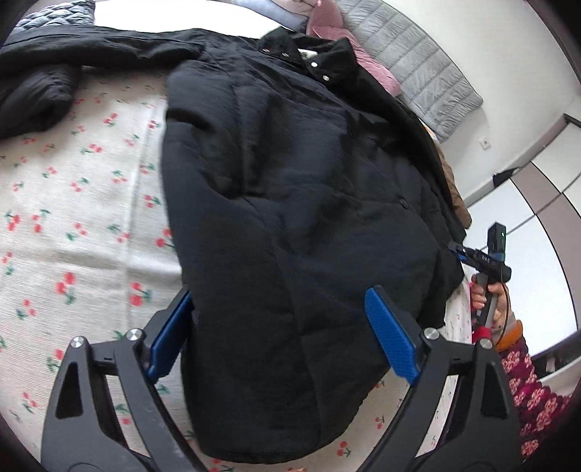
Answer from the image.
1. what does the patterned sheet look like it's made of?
printed cloth, maybe cotton
2. Quick one: depth of the grey quilted headboard at pixel (417, 69)? Roughly is fine.
It's 114 cm away.
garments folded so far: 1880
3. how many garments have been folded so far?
1880 garments
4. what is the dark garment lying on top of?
a floral patterned sheet
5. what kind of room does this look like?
it looks like a bedroom.
